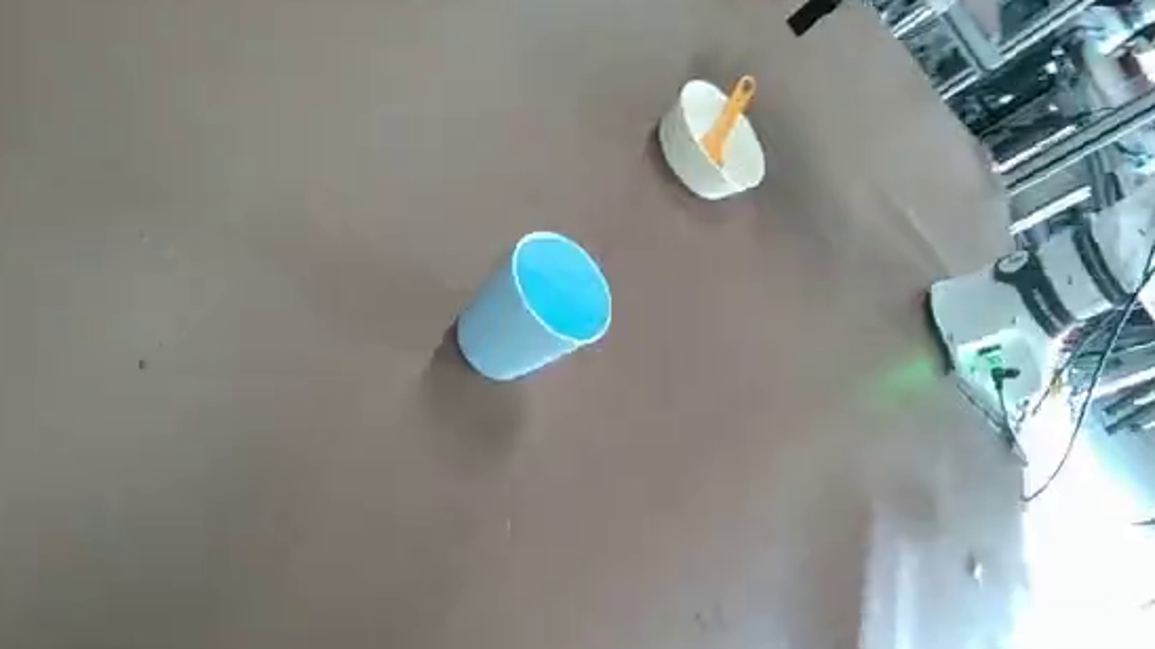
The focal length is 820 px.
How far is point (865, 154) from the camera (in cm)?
116.0
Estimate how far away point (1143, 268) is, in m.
0.931
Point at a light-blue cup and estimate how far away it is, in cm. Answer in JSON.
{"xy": [542, 327], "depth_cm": 48.2}
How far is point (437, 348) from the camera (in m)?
0.529
